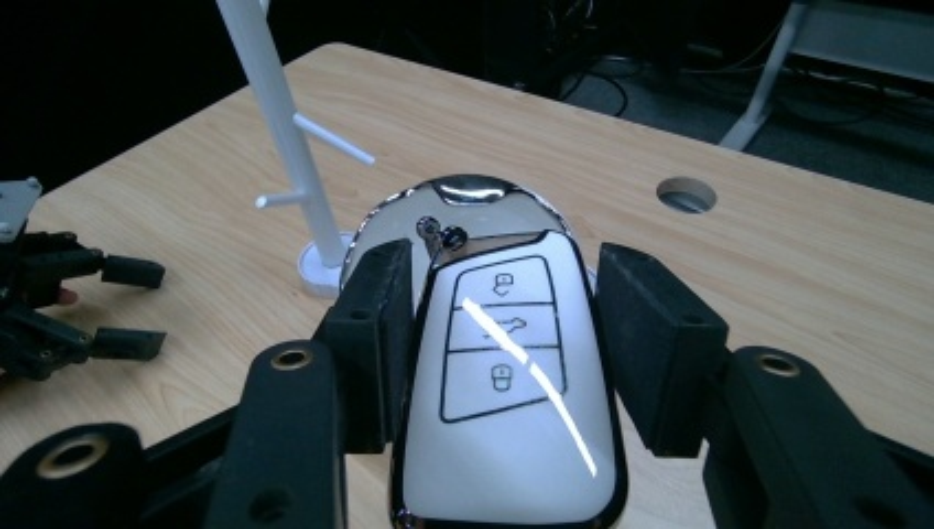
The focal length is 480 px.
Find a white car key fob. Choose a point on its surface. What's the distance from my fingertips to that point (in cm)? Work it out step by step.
Where the fingertips would meet: pixel (504, 292), depth ≈ 11.2 cm
White car key fob: pixel (509, 459), depth ≈ 7.0 cm
Ahead = object depth - fingertip depth = 7.0 - 11.2 = -4.2 cm
Right of the fingertips ≈ -0.2 cm
Down from the fingertips ≈ 2.2 cm
Distance = √(ahead² + right² + down²) = √((-4.2)² + (-0.2)² + 2.2²) = 4.7 cm
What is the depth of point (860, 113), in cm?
160.9
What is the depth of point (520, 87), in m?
1.71
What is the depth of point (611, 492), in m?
0.07
